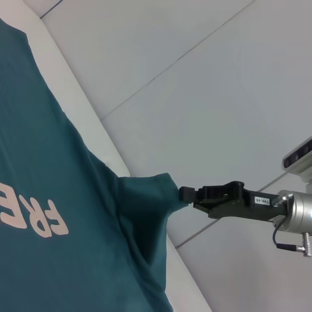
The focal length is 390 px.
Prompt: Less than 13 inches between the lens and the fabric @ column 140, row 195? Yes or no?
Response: No

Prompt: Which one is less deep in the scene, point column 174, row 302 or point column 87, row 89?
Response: point column 174, row 302

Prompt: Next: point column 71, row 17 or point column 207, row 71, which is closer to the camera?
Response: point column 207, row 71

